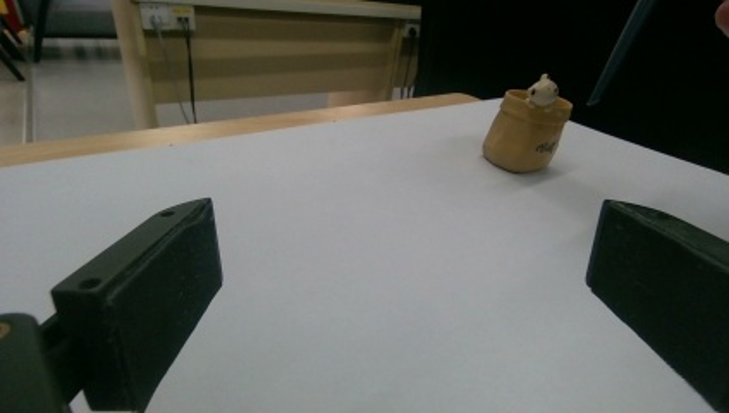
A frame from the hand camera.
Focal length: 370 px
how much farther the point at [506, 172] is than the point at [145, 369] (inches): 14.0
how much farther the point at [459, 166] is than the point at [128, 281] (inches): 14.2
how much farther the point at [707, 209] is than the point at [66, 179] (inches): 4.0
est. distance the point at [707, 209] to the point at [506, 172] (inches): 8.6
Euclidean distance the point at [66, 179] to the point at [459, 166] (inches): 14.7
